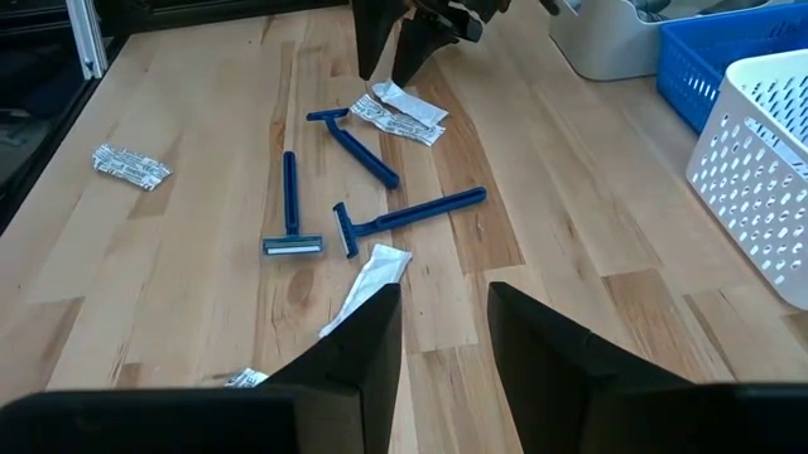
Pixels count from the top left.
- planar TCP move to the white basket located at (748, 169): 0.195 meters right / 0.002 meters up.
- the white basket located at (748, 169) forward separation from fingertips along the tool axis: 0.149 meters.
